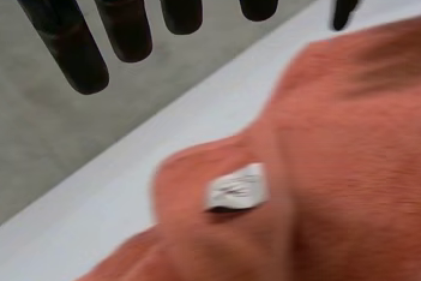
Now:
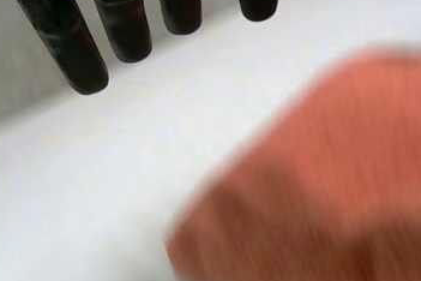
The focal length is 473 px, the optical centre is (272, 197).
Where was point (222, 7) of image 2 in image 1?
[198, 76]
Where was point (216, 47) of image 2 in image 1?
[198, 108]
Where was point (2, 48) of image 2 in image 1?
[1, 148]
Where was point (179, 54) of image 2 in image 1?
[165, 122]
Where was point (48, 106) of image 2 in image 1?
[50, 193]
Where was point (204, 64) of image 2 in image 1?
[190, 123]
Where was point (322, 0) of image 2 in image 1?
[287, 48]
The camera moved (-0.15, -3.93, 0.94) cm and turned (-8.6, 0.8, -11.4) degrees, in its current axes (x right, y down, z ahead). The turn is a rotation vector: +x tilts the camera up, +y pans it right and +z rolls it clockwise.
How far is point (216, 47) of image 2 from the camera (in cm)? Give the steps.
Match in image 1: (198, 108)
Lens distortion: small
With the camera's turn undone = (198, 108) rotated by (8.6, -0.8, 11.4) degrees = (215, 18)
Disparity in y = 18 - 47 = -29 px
Pixels from centre = 18 - 197 = -179 px
Depth = (focal length · move down - pixels from centre · move ahead) / disparity = (473 · (-3.93) - (-179) · 0.94) / (-29) = (-1858.89 - (-168.26)) / (-29) = -1690.63 / (-29) = 58.3 cm
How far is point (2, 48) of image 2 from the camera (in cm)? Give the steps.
Match in image 1: (1, 148)
Lens distortion: small
With the camera's turn undone = (1, 148) rotated by (8.6, -0.8, 11.4) degrees = (5, 18)
Disparity in y = 18 - 48 = -30 px
Pixels from centre = 18 - 197 = -179 px
Depth = (focal length · move down - pixels from centre · move ahead) / disparity = (473 · (-3.93) - (-179) · 0.94) / (-30) = (-1858.89 - (-168.26)) / (-30) = -1690.63 / (-30) = 56.4 cm
